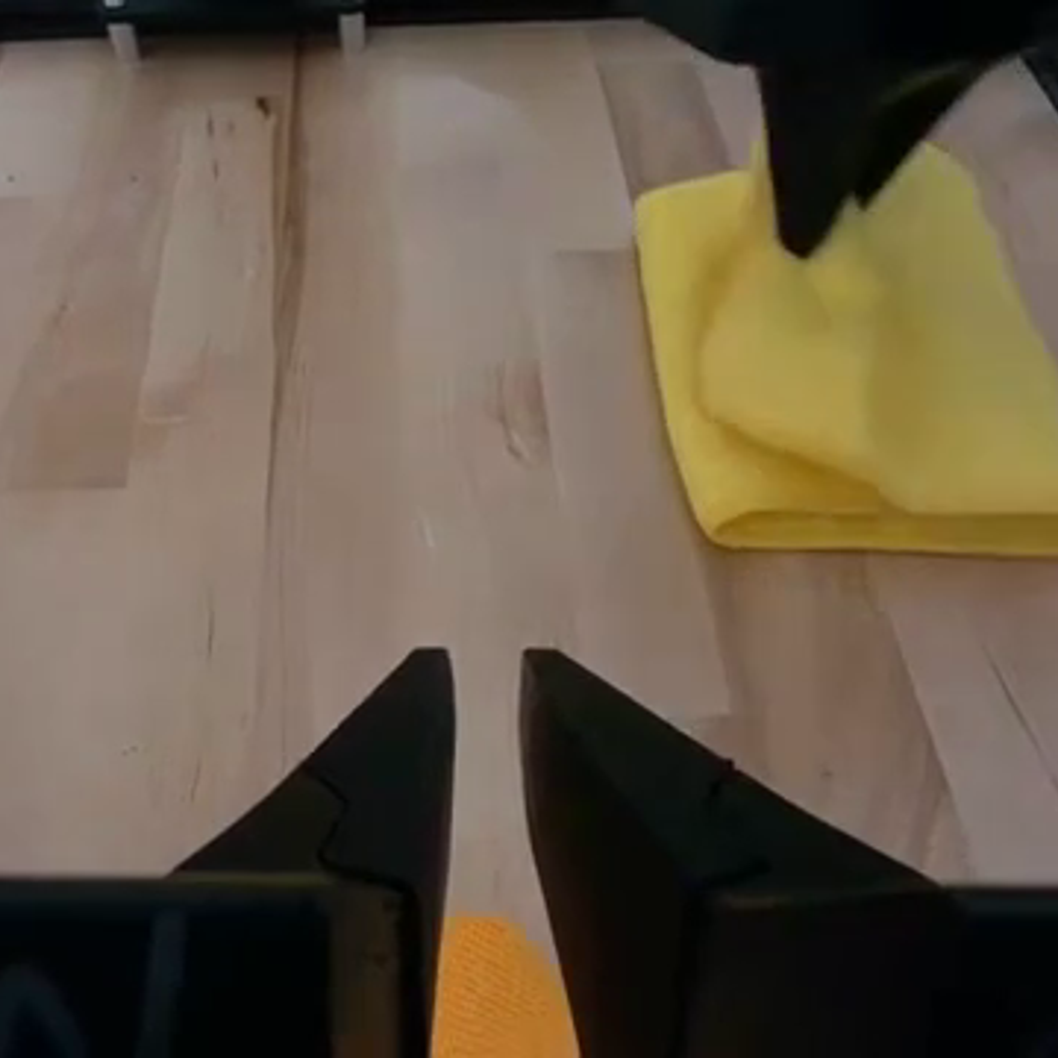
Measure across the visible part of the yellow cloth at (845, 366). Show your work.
Physical span ~ 11.9 cm
Edges: (663, 396), (1038, 336)
Span in pixels = sqrt((1038 - 663)**2 + (396 - 336)**2) = 380 px
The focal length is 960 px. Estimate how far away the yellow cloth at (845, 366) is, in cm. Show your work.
Depth = focal length * physical span / span in pixels = 960 * 11.9 / 380 = 30.1 cm
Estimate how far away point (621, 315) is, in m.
0.345
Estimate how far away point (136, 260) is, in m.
0.365
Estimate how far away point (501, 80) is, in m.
0.426
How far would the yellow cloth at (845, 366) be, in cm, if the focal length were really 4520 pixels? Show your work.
Depth = focal length * physical span / span in pixels = 4520 * 11.9 / 380 = 141.5 cm
